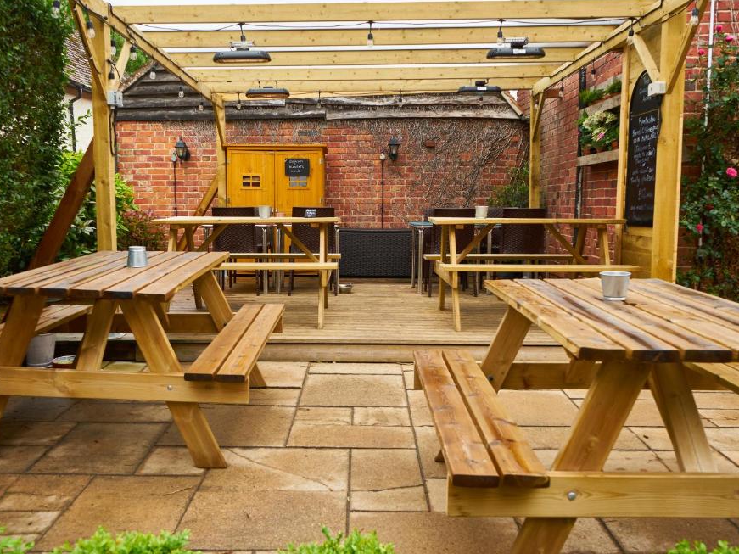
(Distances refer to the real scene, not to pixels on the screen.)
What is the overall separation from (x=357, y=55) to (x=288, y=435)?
425 cm

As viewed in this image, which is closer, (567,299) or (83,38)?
(567,299)

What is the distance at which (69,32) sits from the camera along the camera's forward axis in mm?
4696

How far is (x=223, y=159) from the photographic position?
7789mm

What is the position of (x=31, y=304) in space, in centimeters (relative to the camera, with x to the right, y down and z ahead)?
(-133, 11, 255)

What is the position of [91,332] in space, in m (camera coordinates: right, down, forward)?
(-1.15, 0.23, 2.69)

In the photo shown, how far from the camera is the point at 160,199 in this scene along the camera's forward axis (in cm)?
860

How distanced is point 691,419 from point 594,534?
0.47 m

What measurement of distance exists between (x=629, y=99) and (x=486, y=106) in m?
3.26

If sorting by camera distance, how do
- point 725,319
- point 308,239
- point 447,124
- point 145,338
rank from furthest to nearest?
point 447,124, point 308,239, point 145,338, point 725,319

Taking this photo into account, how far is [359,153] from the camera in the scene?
8.48 m

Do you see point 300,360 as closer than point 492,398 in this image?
No

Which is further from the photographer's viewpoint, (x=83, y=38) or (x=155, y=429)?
(x=83, y=38)

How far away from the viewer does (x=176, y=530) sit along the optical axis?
2043mm

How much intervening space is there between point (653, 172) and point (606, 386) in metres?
3.48

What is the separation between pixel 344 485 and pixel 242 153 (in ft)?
19.5

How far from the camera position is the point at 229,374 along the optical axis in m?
2.31

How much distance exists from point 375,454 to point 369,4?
320cm

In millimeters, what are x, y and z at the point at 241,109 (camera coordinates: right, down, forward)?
(-1647, -2148, 8382)

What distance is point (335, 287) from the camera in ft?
20.5

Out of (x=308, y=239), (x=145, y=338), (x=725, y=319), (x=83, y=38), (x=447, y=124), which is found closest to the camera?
(x=725, y=319)

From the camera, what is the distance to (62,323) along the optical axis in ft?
10.6

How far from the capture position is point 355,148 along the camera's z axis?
8.48 meters
